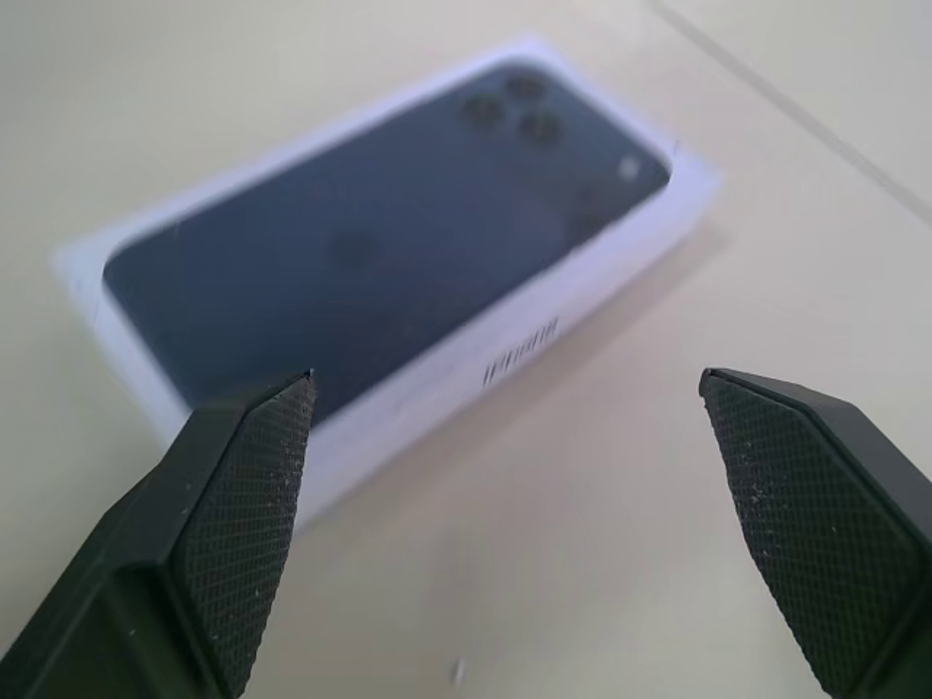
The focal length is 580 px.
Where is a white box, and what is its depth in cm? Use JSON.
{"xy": [510, 334], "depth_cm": 15.8}
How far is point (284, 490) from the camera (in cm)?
8.4
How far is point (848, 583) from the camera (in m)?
0.066
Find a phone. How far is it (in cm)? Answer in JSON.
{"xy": [500, 159], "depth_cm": 18.4}
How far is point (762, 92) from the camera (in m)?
0.261
